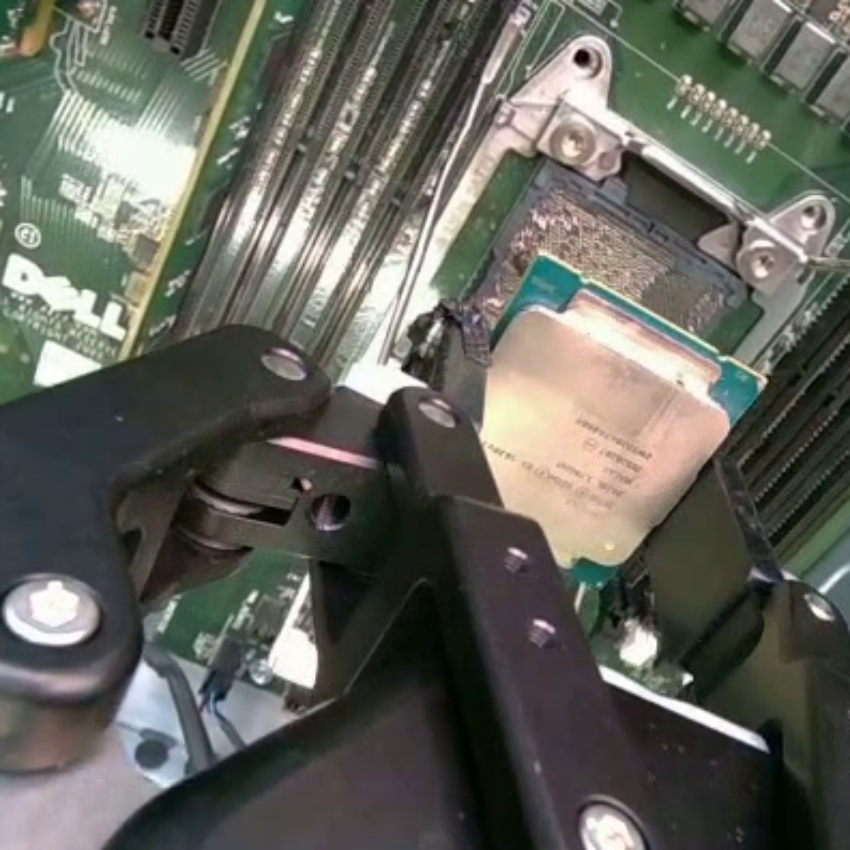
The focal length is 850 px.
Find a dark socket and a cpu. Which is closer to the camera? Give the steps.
Dark socket: at (576, 226), depth ≈ 17.4 cm
Cpu: at (612, 436), depth ≈ 14.9 cm
Depths: 14.9 < 17.4
Closer to the camera: cpu
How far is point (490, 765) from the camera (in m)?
0.07
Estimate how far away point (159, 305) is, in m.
0.16
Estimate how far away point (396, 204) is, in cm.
17.3
